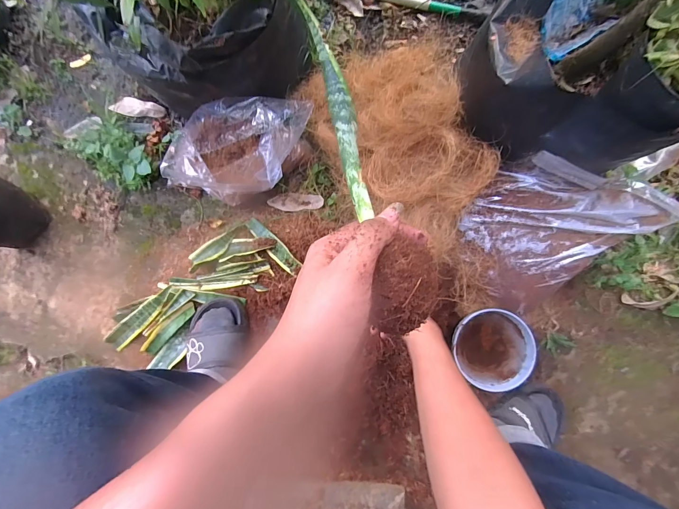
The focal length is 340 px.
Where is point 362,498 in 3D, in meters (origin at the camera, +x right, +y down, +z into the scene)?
(0.042, 0.460, 0.651)

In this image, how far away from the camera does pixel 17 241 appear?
671mm

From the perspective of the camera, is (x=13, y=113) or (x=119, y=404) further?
(x=13, y=113)

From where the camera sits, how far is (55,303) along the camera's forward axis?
706mm

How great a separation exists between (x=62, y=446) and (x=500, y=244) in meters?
0.622

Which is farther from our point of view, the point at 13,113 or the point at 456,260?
the point at 13,113

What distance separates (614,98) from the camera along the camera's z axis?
437 mm

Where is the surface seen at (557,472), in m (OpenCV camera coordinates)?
(0.265, 0.265, 0.425)

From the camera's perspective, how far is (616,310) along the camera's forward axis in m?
0.696

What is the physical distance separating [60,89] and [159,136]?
29.2cm

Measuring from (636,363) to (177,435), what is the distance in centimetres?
85.1

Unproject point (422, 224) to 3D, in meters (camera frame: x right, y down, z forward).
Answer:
(0.143, -0.054, 0.588)

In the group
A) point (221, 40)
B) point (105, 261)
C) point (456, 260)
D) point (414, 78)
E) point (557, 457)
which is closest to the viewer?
point (557, 457)

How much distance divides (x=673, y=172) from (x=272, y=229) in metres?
0.847

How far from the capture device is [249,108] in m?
0.639

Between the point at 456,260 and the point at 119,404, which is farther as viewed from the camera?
the point at 456,260

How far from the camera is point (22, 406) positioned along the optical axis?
229 mm

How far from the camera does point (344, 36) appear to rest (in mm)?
763

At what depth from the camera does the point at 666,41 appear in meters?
0.400

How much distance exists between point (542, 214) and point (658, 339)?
0.382 meters

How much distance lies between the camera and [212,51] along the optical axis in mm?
511

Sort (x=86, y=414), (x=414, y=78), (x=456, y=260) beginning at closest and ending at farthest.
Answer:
(x=86, y=414)
(x=414, y=78)
(x=456, y=260)

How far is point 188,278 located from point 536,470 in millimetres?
664
